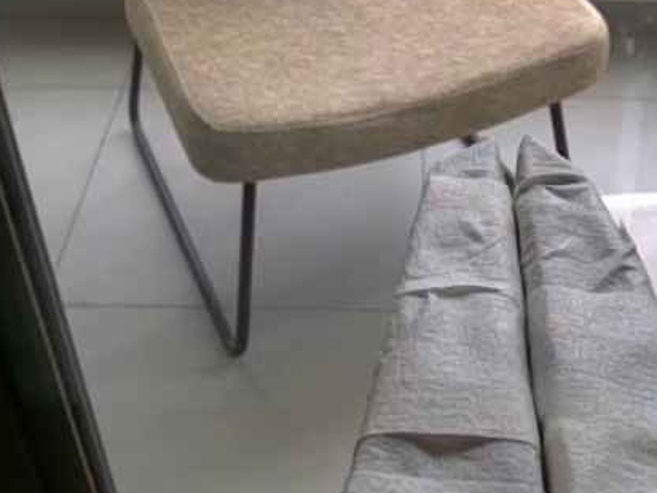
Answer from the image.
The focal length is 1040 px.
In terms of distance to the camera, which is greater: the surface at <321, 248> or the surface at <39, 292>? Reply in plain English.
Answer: the surface at <321, 248>
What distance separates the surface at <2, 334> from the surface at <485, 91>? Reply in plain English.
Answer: The distance is about 0.94 metres.
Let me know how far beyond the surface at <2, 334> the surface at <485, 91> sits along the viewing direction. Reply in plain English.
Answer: I'd say 0.81 metres.
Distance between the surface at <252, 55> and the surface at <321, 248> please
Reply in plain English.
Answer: It comes to 0.40 metres.
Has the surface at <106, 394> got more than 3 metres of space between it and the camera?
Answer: No.
